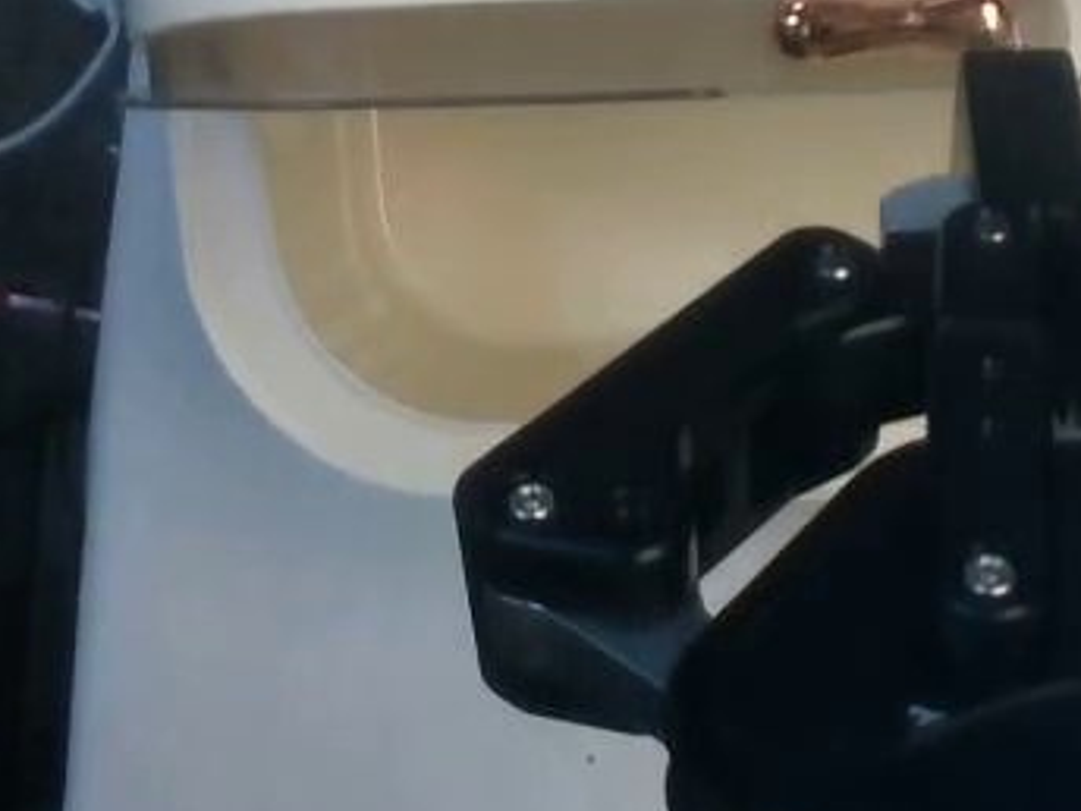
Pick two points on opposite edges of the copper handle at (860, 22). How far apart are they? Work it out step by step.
Physical size ~ 4.3 cm
Edges: (774, 27), (1009, 15)
Size in the image = sqrt((1009 - 774)**2 + (27 - 15)**2) = 235 px
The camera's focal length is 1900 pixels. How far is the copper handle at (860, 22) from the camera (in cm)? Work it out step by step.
Depth = focal length * physical size / size in the image = 1900 * 4.3 / 235 = 34.8 cm
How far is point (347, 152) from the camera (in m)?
0.605
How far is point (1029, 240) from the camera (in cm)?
18.0
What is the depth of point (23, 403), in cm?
117.2
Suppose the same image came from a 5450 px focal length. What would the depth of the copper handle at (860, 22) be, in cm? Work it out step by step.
Depth = focal length * physical size / size in the image = 5450 * 4.3 / 235 = 99.7 cm
